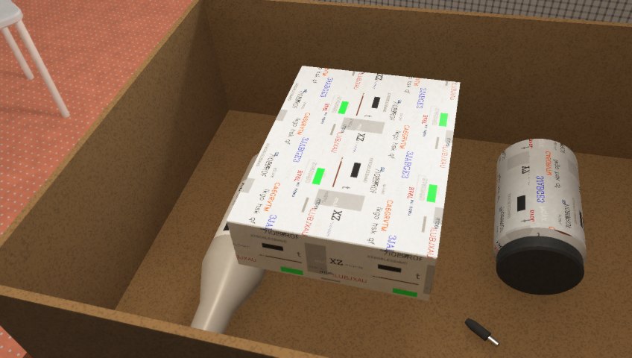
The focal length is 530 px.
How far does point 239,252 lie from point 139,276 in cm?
16.8

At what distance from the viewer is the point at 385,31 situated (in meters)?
0.58

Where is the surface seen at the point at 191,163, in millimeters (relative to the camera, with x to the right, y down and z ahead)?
(-150, -18, 642)

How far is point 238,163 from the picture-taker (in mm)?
655

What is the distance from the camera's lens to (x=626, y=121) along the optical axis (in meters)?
0.59

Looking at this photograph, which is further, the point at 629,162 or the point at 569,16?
the point at 569,16

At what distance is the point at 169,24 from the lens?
2.63 m

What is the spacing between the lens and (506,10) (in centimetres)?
74.3

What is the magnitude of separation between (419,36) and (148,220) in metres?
0.35

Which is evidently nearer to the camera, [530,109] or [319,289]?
[319,289]

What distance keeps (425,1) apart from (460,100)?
0.759ft

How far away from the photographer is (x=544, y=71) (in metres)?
0.57

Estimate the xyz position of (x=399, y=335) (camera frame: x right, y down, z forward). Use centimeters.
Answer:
(7.7, 14.3, 48.7)

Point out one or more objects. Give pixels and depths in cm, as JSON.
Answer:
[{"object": "jar", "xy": [539, 218], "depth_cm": 47.0}, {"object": "plug", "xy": [481, 332], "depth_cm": 47.5}, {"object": "box", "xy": [351, 182], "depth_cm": 43.2}]

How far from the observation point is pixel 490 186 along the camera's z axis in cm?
60.4

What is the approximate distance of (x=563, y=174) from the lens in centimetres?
50.8

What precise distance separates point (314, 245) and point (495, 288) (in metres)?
0.21

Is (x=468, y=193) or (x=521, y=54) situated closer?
(x=521, y=54)
